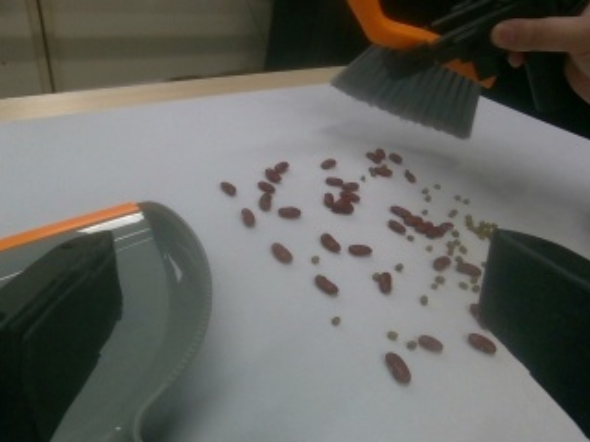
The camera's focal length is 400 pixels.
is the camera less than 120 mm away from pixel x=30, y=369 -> yes
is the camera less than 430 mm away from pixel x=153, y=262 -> yes
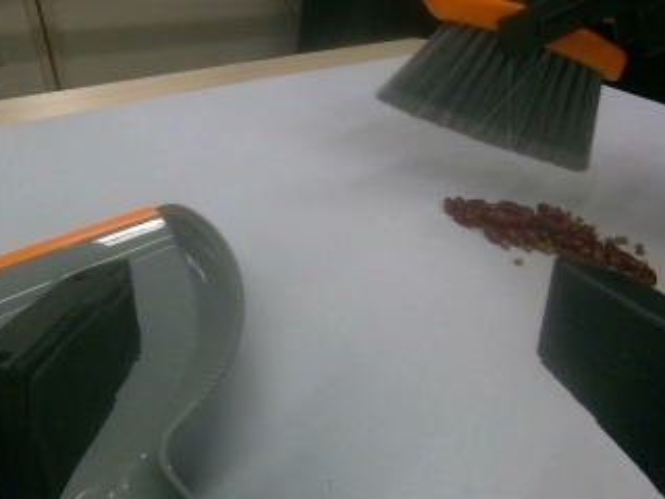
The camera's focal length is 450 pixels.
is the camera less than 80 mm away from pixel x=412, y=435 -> no
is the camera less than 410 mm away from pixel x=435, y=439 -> yes
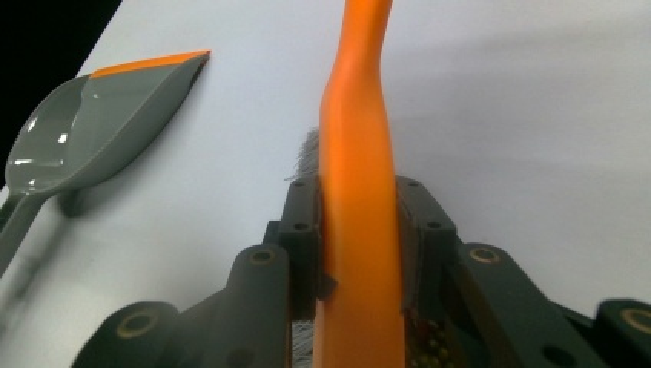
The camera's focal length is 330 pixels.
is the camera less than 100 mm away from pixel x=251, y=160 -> no
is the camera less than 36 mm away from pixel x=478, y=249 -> no
